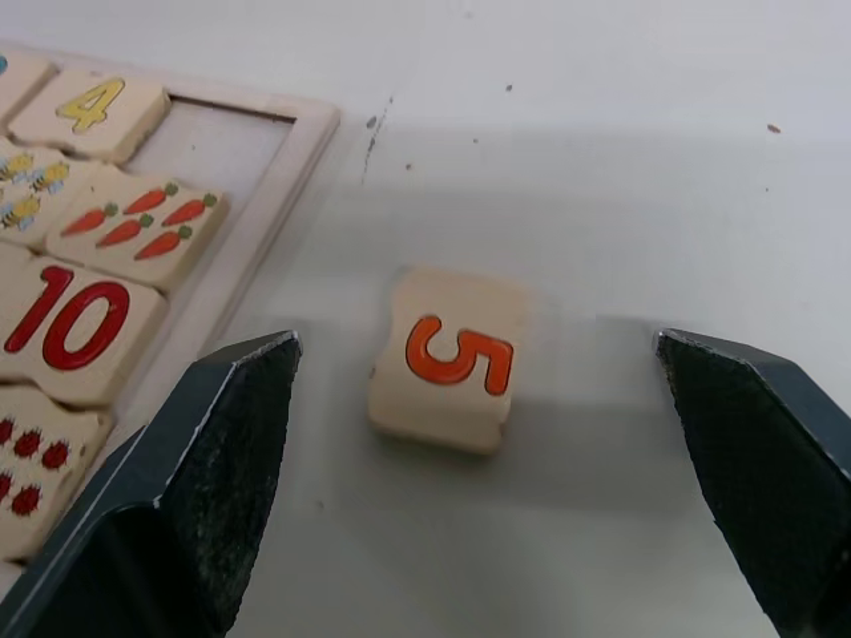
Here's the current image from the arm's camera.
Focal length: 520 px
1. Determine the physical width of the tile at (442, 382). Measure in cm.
Approximately 2.6 cm.
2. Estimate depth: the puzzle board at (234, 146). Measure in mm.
Depth: 136 mm.
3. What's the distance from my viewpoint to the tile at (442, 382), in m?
Approximately 0.103 m.
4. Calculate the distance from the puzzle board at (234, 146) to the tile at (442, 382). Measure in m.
Best guess: 0.085 m.
